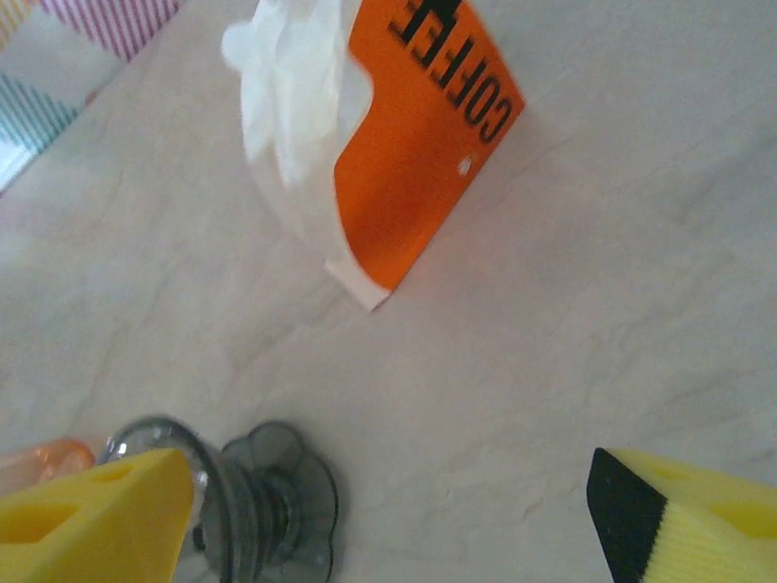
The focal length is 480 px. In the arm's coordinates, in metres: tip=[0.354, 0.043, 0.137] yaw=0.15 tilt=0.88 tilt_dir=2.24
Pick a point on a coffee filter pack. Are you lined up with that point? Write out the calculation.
Coffee filter pack: pixel (412, 158)
Where the gripper would land if it went straight down: (546, 446)
Error right in the picture ≈ -0.030 m
Error up in the picture ≈ 0.116 m
Picture right, in the arm's axes = (cos(yaw), sin(yaw)) = (cos(0.15), sin(0.15)) = (0.989, 0.149)
Picture up, in the arm's axes = (-sin(yaw), cos(yaw)) = (-0.149, 0.989)
Move = error right × picture right + error up × picture up = -0.030 × (0.989, 0.149) + 0.116 × (-0.149, 0.989) = (-0.047, 0.110) m
New position = tip + move = (0.354, 0.043) + (-0.047, 0.110) = (0.307, 0.153) m
Length of the move = √((-0.047)² + 0.110²) = 0.120 m
Lined up (within 0.02 m)? 0.120 ≥ 0.02, so no
